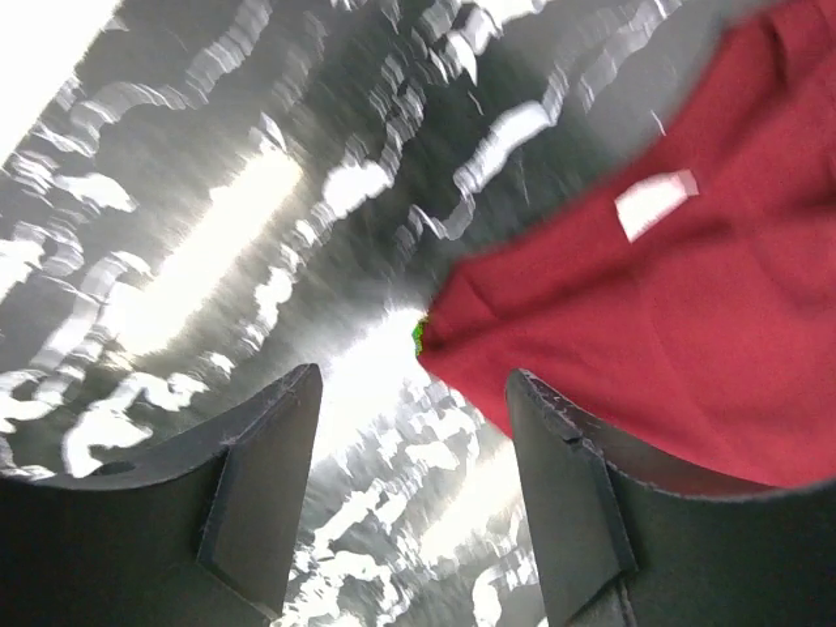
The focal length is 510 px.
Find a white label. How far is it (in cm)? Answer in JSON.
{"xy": [655, 196], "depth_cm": 23.0}
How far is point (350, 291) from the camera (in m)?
0.226
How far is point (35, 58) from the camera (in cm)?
18.7
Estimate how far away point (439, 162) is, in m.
0.216
